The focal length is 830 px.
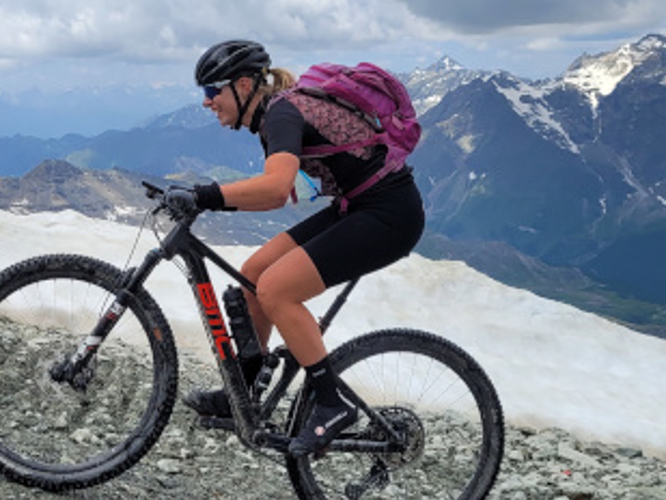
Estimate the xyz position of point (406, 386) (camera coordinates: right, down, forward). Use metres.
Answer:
(0.55, 1.08, 6.80)

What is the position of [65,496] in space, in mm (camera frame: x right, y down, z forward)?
(-2000, 1842, 6048)

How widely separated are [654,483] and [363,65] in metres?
6.10

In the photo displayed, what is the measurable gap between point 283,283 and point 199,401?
1226 mm

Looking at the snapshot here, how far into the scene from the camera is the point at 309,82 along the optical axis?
622 centimetres

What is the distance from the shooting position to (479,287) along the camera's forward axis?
1885cm

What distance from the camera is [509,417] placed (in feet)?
40.9

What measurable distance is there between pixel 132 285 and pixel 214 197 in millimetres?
1012

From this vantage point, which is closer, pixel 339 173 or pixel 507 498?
pixel 339 173

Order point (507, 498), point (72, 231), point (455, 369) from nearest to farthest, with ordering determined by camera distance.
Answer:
point (455, 369) → point (507, 498) → point (72, 231)

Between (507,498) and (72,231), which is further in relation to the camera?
(72,231)

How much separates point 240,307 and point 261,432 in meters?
0.95

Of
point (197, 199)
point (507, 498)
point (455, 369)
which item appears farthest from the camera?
point (507, 498)

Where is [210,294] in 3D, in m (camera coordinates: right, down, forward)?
(-0.94, 0.33, 6.17)

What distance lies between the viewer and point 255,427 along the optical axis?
20.6 ft

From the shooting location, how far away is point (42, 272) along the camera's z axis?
591 centimetres

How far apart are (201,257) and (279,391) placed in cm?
118

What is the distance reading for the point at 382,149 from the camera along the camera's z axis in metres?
6.39

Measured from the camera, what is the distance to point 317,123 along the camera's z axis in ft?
19.7

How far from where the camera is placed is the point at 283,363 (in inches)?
261

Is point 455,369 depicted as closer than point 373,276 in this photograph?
Yes

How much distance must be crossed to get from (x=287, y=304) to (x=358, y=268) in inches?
25.6

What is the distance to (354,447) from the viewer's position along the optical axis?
655 cm
